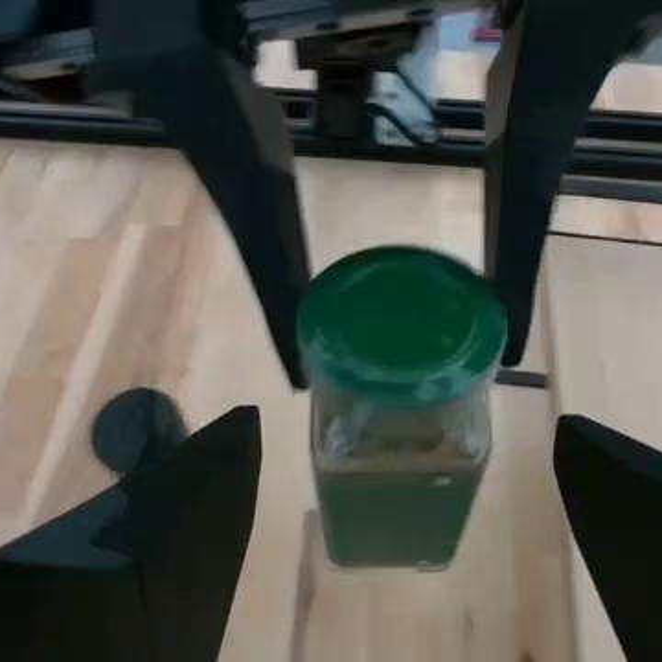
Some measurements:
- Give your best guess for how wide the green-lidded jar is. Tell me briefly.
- Side to side, the width of the green-lidded jar is about 3.8 centimeters.
